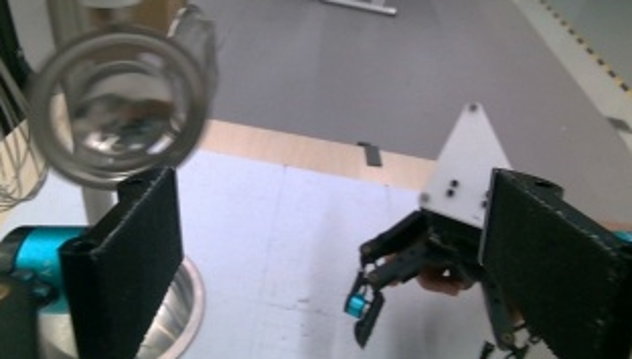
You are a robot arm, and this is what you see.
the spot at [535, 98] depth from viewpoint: 90.1 inches.
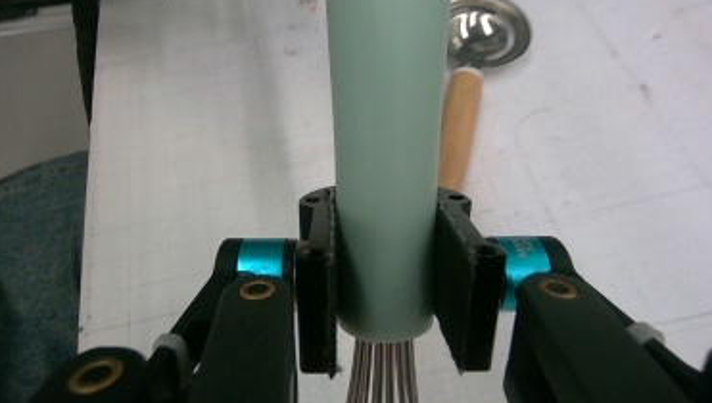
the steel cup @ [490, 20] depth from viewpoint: 12.2 inches.
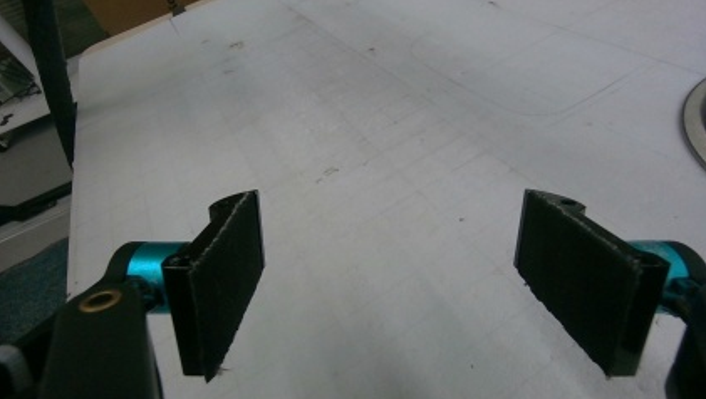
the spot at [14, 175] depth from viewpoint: 62.9 inches.
